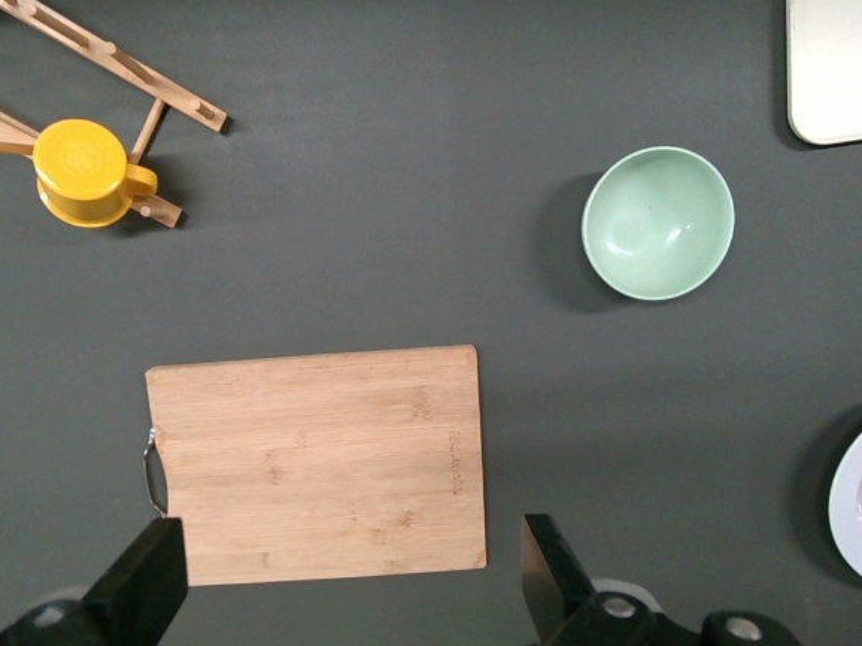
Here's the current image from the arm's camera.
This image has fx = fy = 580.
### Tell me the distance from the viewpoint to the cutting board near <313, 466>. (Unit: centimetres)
approx. 59.6 cm

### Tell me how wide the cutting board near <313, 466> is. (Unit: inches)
approx. 12.9 in

